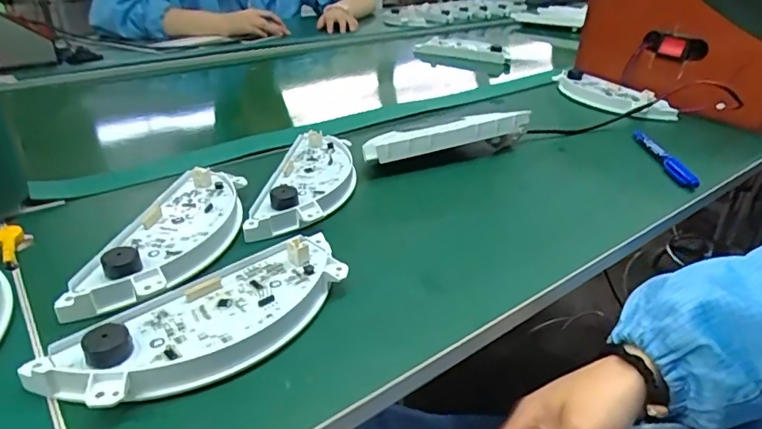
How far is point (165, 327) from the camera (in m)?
0.272
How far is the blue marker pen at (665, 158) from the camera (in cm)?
52.1
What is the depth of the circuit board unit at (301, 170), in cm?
43.2
